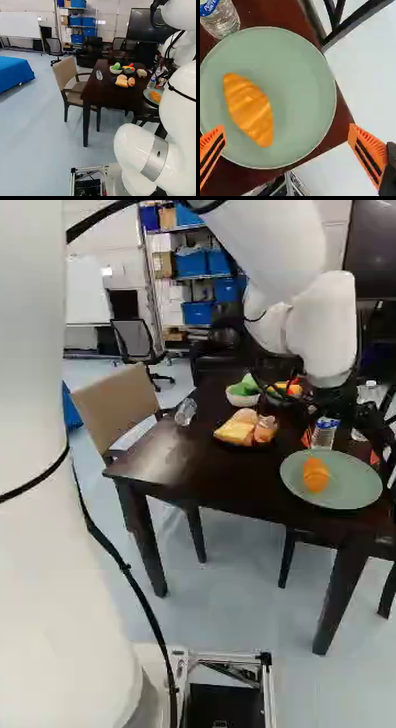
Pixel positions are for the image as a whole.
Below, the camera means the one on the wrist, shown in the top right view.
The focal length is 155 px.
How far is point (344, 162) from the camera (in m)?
1.044
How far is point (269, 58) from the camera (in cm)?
29.1
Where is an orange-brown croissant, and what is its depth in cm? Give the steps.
Location: (248, 109)
Edge pixels: (223, 82), (272, 132)
Span in the image = √((272 − 223)² + (132 − 82)²) = 70 px
Actual span ≈ 12.0 cm
Distance from the camera = focal length × actual span / span in the image = 155 × 12.0 / 70 = 26.6 cm
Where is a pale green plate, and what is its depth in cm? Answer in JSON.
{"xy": [301, 71], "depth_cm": 29.4}
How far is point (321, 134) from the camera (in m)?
0.281
